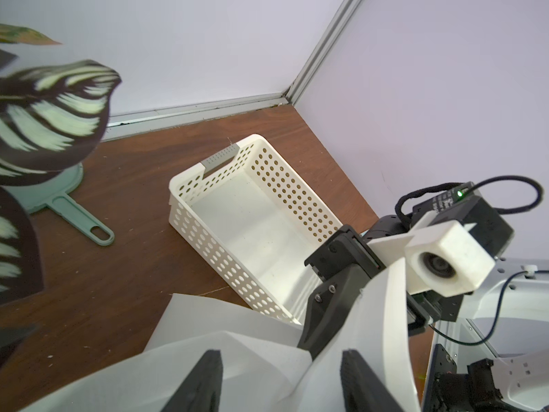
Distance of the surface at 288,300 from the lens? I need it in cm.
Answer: 39.1 cm.
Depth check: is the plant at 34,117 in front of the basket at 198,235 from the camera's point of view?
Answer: yes
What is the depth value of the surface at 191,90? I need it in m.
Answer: It's 0.476 m away.
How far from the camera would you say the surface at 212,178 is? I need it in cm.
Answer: The surface at 212,178 sits about 38.4 cm away.
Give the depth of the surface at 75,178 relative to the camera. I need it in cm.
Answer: The camera is 32.1 cm from the surface at 75,178.
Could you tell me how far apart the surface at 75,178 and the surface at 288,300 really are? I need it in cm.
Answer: Roughly 35.3 cm.
